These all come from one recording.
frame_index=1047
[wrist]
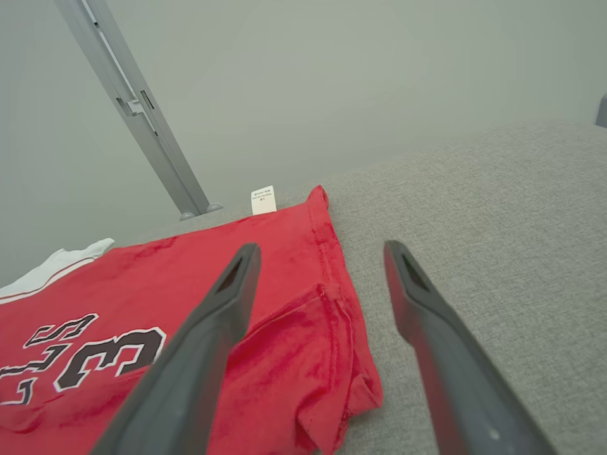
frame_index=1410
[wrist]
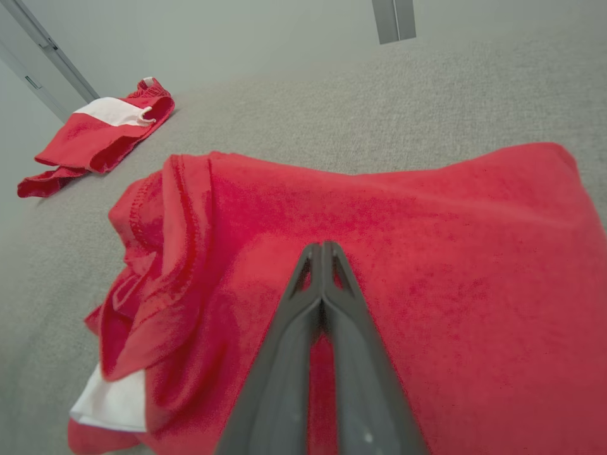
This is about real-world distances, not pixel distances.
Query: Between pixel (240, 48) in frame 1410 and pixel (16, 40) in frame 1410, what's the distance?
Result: 62.3cm.
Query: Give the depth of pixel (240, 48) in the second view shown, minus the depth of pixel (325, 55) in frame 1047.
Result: 16.5cm.
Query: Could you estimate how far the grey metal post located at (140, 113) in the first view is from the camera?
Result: 60.5cm.
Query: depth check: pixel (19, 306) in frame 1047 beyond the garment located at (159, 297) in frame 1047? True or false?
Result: True.
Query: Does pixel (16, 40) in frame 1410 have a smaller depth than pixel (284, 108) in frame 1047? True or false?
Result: False.
